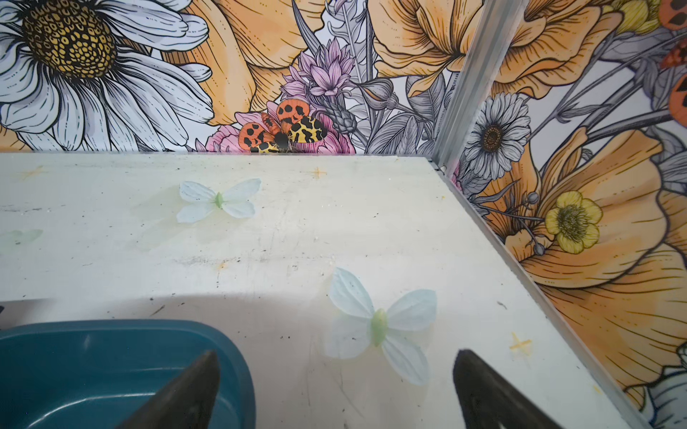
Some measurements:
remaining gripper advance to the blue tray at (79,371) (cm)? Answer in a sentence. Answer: Moving straight along its axis, the tool tip reaches the level of the blue tray at (79,371) after 3.1 cm.
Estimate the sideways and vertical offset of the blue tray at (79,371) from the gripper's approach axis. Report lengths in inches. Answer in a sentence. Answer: In the tool frame, pointing the fingers straight at the blue tray at (79,371) calls for a shift of 5.9 in left and 1.9 in down.
